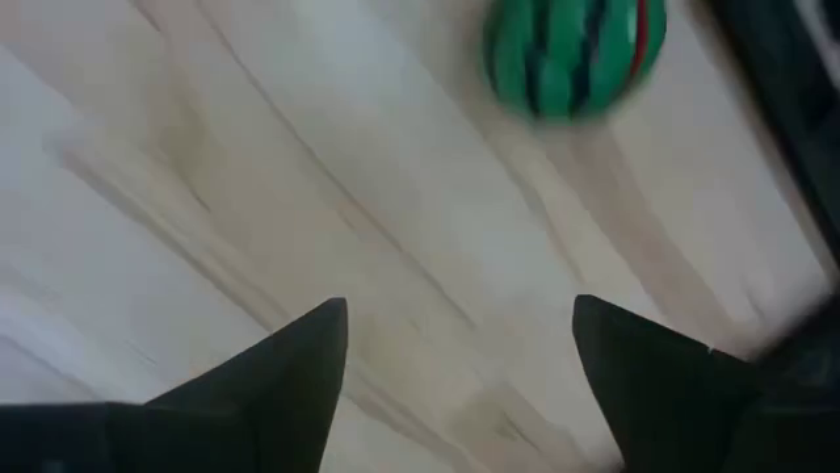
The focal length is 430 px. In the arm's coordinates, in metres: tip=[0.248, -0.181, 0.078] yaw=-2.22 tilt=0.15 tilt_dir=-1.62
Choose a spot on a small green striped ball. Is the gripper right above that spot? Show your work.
Small green striped ball: at (575, 55)
Spot straight below the gripper: (420, 225)
Offset right in the image ≈ 0.049 m
Offset up in the image ≈ 0.068 m
Image right, in the arm's axes = (cos(yaw), sin(yaw)) = (cos(-2.22), sin(-2.22)) = (-0.605, -0.797)
Image up, in the arm's axes = (-sin(yaw), cos(yaw)) = (0.797, -0.605)
Move = offset right × image right + offset up × image up = 0.049 × (-0.605, -0.797) + 0.068 × (0.797, -0.605) = (0.025, -0.080) m
Goal = tip + move = (0.248, -0.181) + (0.025, -0.080) = (0.273, -0.261) m
Distance to move = √(0.025² + (-0.080)²) = 0.084 m
Lined up (within 0.02 m)? 0.084 ≥ 0.02, so no
